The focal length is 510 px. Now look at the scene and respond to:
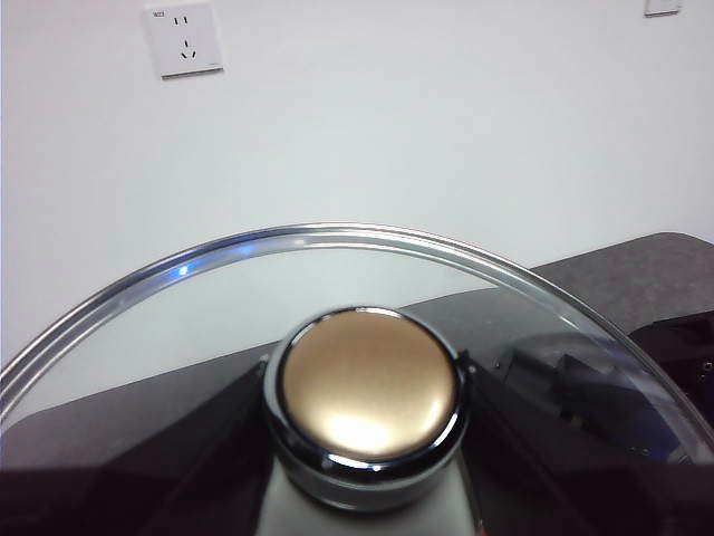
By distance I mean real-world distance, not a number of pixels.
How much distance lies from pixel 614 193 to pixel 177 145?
2.846 feet

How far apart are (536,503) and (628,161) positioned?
1135 mm

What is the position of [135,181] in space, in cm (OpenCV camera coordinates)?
(-35.0, -13.3, 77.6)

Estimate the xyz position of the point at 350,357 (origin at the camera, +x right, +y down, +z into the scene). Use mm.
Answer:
(-3, 18, 103)

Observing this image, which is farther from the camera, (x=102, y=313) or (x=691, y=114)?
(x=691, y=114)

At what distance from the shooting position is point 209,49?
2.391ft

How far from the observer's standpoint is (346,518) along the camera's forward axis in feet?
0.33

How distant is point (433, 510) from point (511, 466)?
1.02 inches

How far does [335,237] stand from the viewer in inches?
8.41

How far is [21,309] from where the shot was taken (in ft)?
2.64

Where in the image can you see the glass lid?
(336, 237)

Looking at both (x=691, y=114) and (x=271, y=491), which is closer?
(x=271, y=491)

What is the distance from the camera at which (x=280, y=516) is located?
108mm

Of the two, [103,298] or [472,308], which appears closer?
[103,298]

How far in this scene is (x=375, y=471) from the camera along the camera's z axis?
87 mm

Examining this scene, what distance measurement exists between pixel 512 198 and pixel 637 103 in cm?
30.9

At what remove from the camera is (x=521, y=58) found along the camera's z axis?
902 millimetres

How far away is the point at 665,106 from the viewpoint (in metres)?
1.03
